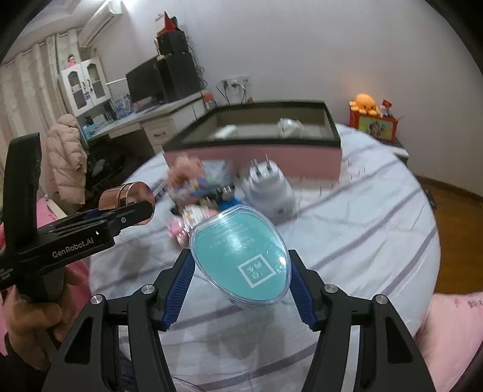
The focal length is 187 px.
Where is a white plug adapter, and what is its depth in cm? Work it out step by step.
Location: (270, 189)
Edge pixels: (249, 166), (285, 220)
Span in the image = sqrt((285 - 249)**2 + (220 - 166)**2) = 65 px
Physical span ~ 7.0 cm
Distance = focal length * physical span / span in the image = 187 * 7.0 / 65 = 20.1 cm
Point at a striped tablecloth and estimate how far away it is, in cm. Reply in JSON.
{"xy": [362, 226], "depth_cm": 16.6}
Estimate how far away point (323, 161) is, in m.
0.221
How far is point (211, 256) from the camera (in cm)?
10.2
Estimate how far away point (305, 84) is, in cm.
105.3
